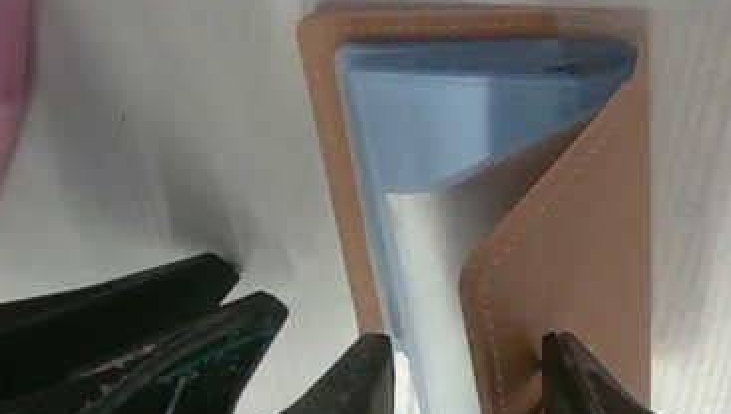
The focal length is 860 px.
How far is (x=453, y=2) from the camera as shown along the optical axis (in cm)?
19.3

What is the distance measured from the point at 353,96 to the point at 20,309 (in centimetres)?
10.0

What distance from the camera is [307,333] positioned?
0.272 metres

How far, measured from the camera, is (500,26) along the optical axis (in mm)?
191

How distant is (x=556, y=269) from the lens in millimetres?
156

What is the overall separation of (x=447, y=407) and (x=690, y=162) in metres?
0.087

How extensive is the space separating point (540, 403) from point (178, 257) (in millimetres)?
148

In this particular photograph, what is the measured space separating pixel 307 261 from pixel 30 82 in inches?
3.48

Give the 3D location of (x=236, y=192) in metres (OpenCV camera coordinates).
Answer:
(-0.035, -0.004, 0.247)

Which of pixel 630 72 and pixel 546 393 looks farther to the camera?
pixel 630 72

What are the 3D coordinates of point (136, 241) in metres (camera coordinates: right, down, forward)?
(-0.068, 0.011, 0.271)

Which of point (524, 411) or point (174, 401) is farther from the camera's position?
point (174, 401)

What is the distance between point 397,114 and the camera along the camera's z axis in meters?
0.201

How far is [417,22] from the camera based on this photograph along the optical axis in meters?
0.197

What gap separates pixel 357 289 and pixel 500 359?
0.112 m

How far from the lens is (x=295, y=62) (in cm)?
21.5

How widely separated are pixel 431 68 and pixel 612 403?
0.350ft

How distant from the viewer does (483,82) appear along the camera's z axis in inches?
7.43

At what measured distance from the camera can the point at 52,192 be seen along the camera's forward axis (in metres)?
0.270

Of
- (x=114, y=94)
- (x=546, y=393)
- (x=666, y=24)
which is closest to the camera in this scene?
(x=546, y=393)

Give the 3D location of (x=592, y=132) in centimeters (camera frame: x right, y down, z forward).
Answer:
(4.5, -1.5, 16.6)

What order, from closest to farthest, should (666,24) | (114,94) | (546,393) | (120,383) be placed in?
(546,393) < (666,24) < (120,383) < (114,94)
